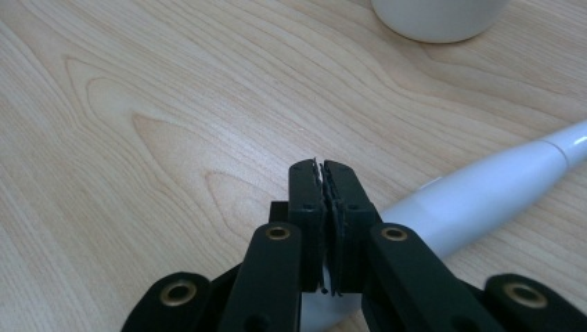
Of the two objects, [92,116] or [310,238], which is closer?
[310,238]

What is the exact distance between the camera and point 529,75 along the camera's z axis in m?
0.144

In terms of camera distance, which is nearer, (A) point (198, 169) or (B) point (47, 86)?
(A) point (198, 169)

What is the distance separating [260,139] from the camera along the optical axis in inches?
5.66

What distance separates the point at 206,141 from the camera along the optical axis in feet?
0.479

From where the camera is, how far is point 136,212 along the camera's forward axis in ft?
0.440

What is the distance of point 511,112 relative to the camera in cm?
13.7

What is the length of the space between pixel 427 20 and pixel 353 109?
2.22 inches

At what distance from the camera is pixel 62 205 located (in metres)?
0.139

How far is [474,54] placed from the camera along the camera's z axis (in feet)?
0.501

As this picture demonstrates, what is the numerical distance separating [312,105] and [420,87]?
54 millimetres

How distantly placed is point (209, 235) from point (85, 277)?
0.054m

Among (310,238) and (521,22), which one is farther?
(521,22)

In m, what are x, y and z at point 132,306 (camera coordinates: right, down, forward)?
(-0.063, 0.055, 0.118)

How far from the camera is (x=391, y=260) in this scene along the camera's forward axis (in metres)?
0.060

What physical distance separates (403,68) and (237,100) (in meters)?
0.087

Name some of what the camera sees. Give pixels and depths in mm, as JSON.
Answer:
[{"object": "handle", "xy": [485, 198], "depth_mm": 112}]

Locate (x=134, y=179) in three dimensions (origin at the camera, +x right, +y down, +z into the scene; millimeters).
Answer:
(-74, 6, 141)
